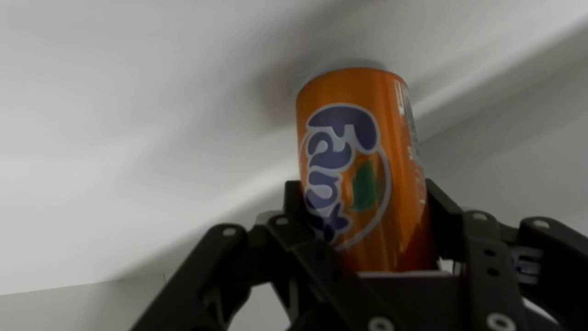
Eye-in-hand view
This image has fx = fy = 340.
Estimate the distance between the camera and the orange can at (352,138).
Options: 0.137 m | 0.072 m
0.137 m
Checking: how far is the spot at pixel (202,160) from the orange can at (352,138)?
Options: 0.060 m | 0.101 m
0.101 m
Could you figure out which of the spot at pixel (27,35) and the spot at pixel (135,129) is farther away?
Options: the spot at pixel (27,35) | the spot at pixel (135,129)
the spot at pixel (135,129)
